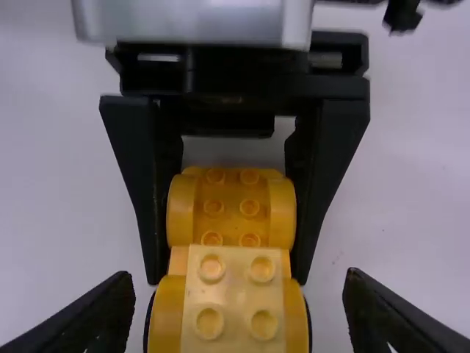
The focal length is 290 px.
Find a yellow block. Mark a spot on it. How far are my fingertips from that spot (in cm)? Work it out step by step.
Where the fingertips would meet: at (238, 285), depth ≈ 9.5 cm
Yellow block: at (219, 206), depth ≈ 12.7 cm
Forward = object depth - fingertip depth = 12.7 - 9.5 = 3.2 cm
Right of the fingertips ≈ -0.8 cm
Down from the fingertips ≈ -2.3 cm
Straight-line distance = √(forward² + right² + down²) = √(3.2² + (-0.8)² + (-2.3)²) = 4.0 cm
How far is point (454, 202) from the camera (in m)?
0.166
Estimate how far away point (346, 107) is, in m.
0.102
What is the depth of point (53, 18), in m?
0.252
